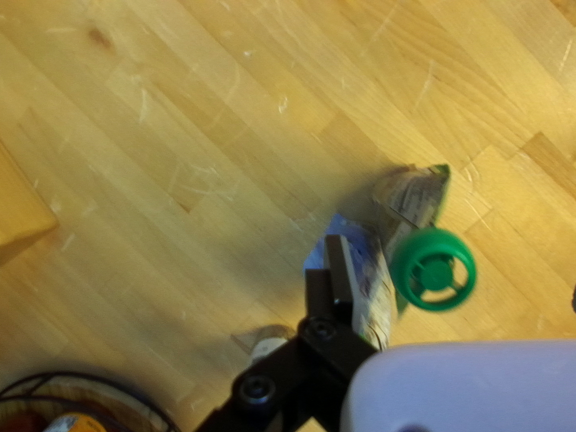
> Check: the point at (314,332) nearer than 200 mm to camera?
Yep.
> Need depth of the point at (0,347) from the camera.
~392 mm.
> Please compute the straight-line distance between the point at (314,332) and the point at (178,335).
~290 mm.
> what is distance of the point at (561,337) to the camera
~323 mm.
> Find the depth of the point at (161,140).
~330 mm.
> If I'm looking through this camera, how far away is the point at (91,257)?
~359 mm.
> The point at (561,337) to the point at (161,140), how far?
~347 mm.
